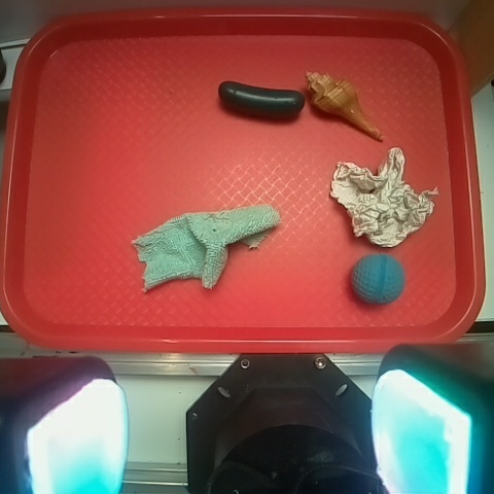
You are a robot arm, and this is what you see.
If the robot must leave behind whichever item appears nearer the bottom of the photo, which of the seashell or the blue ball does it take?
=> The seashell
Is the seashell lost if only the left half of the frame is kept?
=> Yes
Scanning this photo from top to bottom, which of the seashell or the blue ball do you reach last?
=> The blue ball
Which direction, right or left as seen by the camera, moves the plastic pickle horizontally farther from the blue ball?
=> Left
A mislabeled point sits on the plastic pickle although it was supposed to mark the blue ball. Is the mistake an offset to the right or left?
=> Left
If you stood in front of the camera facing into its lens, which hand would be on the side of the red tray near (x=81, y=329): left or right?
=> Right
